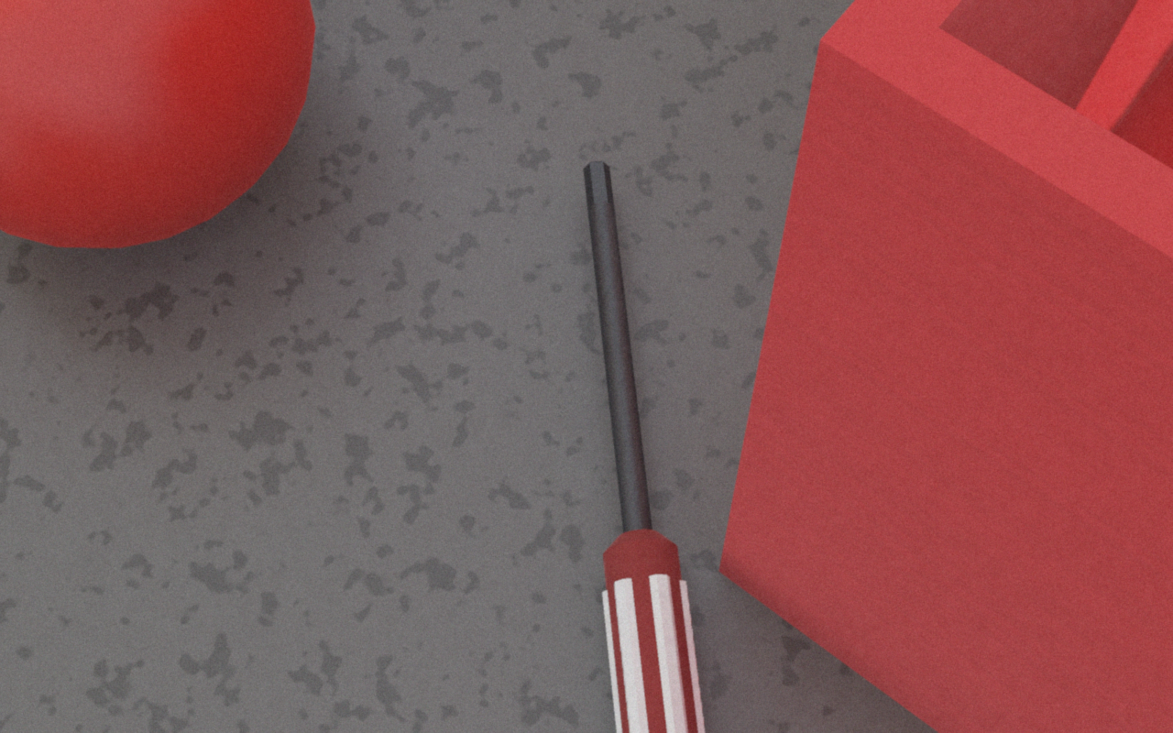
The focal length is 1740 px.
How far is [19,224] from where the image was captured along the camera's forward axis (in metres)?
0.320

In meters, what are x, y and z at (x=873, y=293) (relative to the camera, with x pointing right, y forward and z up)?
(0.034, 0.206, 0.009)

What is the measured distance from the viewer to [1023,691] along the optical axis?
10.71 inches

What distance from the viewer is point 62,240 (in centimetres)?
32.7

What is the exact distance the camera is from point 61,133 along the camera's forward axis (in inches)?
11.82

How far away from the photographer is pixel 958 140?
0.562ft

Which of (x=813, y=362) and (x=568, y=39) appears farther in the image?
(x=568, y=39)

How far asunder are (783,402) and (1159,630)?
5.9cm

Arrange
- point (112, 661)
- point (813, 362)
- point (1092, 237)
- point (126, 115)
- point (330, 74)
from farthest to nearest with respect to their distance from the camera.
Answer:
point (330, 74) > point (112, 661) > point (126, 115) > point (813, 362) > point (1092, 237)

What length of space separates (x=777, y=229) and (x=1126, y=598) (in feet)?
0.493

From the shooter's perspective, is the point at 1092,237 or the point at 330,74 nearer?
the point at 1092,237

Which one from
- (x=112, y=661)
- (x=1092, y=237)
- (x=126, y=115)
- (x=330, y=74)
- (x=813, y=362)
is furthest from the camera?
(x=330, y=74)

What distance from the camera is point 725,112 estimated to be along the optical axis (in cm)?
37.1

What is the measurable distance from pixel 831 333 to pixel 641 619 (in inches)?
4.06

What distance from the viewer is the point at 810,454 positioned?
0.256 m

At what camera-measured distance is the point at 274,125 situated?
0.327m

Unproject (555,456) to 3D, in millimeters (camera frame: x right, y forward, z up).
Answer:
(-6, 338, -18)

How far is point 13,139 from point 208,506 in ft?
0.258

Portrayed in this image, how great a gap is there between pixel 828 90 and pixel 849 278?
3.4 cm

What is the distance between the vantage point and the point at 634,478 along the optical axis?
0.325 meters

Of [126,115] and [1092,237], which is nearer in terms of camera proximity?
[1092,237]

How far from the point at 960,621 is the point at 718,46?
0.518ft

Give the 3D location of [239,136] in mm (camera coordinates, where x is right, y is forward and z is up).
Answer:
(-63, 318, 42)
